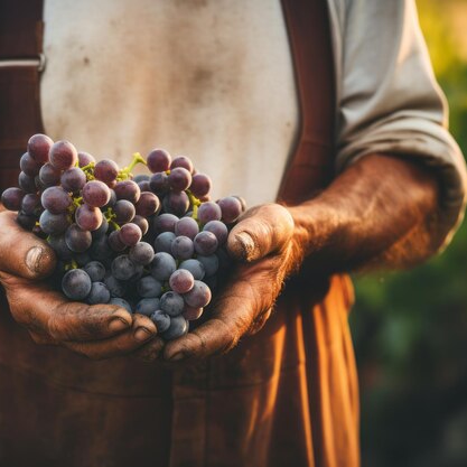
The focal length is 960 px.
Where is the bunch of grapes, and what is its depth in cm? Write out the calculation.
Position in the image: (125, 229)
Edge pixels: (20, 173), (215, 276)
Span in the image = √((215 − 20)² + (276 − 173)²) = 221 px
Real span ≈ 15.5 cm
Depth = focal length × real span / span in the image = 960 × 15.5 / 221 = 67.3 cm
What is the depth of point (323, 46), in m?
0.90
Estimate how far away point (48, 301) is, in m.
0.68
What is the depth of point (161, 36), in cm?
86.0
